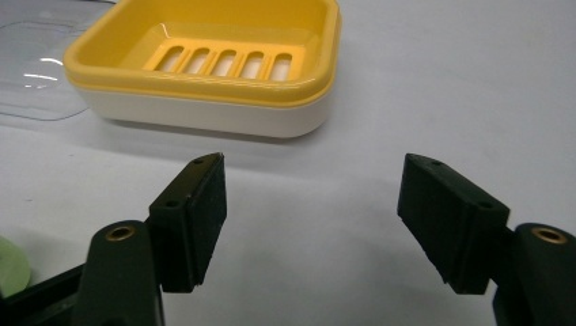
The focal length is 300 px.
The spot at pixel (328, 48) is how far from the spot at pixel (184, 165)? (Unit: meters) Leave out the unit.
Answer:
0.087
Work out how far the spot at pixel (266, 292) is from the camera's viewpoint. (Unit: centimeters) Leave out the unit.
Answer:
10.6
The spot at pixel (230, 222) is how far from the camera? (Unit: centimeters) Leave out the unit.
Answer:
12.3
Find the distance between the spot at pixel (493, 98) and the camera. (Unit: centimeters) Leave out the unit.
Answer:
16.5
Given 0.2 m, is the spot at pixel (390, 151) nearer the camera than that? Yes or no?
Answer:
Yes
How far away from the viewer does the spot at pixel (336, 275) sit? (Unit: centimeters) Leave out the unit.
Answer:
10.9
